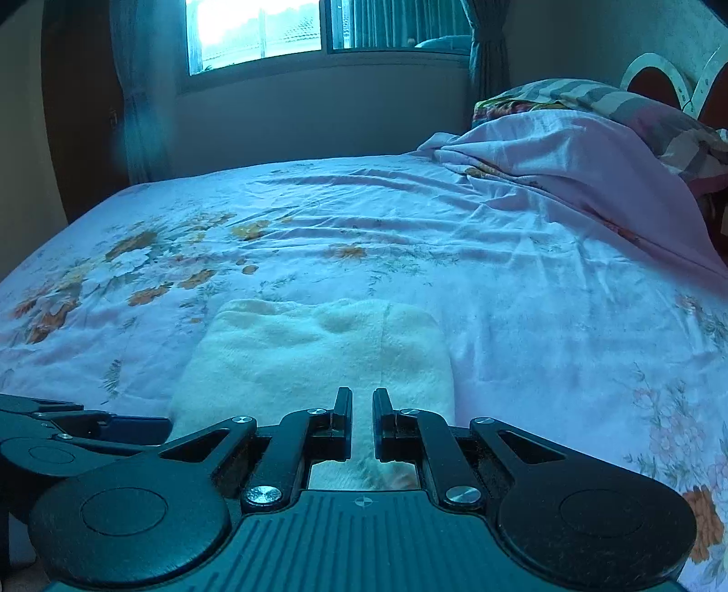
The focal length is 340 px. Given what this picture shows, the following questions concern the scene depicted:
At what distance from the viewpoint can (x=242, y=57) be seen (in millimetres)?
1455

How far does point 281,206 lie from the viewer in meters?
0.60

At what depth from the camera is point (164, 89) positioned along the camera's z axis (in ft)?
4.51

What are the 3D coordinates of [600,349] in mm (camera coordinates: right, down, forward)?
(225, 33, 265)

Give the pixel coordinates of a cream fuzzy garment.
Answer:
[314,355]

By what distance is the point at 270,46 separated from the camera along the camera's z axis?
1426mm

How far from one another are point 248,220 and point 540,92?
805mm

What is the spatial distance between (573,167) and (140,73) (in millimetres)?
2096

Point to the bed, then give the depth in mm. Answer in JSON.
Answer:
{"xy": [523, 283], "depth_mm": 354}

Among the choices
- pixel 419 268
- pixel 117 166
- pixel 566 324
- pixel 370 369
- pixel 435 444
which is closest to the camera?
pixel 435 444

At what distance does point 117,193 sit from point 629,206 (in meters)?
1.52

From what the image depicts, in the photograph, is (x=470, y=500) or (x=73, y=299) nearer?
(x=470, y=500)

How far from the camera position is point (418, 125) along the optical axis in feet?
5.01

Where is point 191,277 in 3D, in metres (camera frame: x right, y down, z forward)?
(-0.228, -0.050, 0.410)

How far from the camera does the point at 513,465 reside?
2.48 inches

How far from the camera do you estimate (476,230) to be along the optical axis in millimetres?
463

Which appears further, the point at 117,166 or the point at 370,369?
the point at 117,166

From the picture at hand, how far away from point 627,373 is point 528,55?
1.80 metres

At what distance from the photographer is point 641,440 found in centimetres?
18.3
